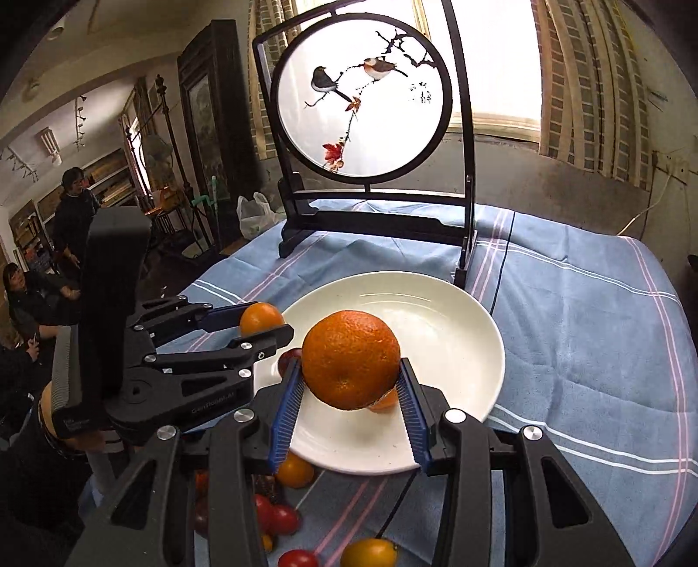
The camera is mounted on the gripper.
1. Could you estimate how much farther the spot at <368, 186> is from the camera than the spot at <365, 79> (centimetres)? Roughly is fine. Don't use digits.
Twelve centimetres.
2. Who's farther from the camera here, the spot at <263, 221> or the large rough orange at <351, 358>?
The spot at <263, 221>.
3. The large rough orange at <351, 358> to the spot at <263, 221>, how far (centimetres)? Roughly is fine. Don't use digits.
One hundred twenty-six centimetres.
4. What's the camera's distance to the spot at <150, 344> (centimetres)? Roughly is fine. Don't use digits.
Twelve centimetres.
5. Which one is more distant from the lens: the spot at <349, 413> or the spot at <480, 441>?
The spot at <349, 413>.
